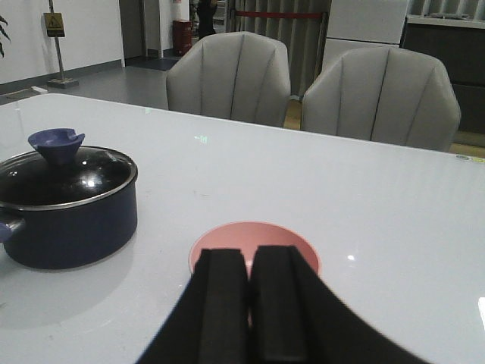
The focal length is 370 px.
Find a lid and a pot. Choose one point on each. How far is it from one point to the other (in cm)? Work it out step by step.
Lid: pixel (34, 183), depth ~ 43.3 cm
Pot: pixel (68, 200), depth ~ 40.4 cm
Difference in the image plane ~ 5.6 cm
Depth difference = 43.3 - 40.4 = 2.9 cm
Straight-line distance = sqrt(difference in the image plane**2 + depth difference**2) = sqrt(5.6**2 + 2.9**2) = 6.3 cm
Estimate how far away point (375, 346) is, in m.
0.068
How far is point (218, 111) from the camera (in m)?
1.353
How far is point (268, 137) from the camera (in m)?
0.884
